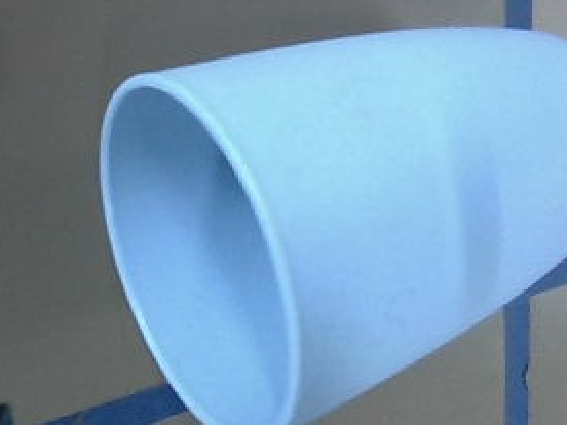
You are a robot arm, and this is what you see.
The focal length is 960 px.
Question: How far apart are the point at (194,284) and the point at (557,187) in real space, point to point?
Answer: 8.3 cm

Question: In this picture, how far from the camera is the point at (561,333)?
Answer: 31.3 cm

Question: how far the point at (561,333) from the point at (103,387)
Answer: 15.3 cm

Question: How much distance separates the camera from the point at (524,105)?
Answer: 20.2 cm

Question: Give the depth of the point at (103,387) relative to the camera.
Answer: 23.8 cm

